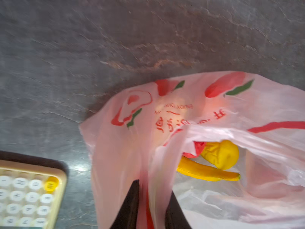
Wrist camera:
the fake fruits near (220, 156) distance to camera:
0.24 m
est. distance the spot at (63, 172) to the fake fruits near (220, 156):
0.27 m
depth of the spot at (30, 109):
0.19 m
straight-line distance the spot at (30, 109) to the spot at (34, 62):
0.07 m
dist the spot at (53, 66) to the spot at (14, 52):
0.05 m
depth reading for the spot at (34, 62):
0.19 m
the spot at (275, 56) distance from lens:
0.33 m
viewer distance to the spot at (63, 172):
0.21 m
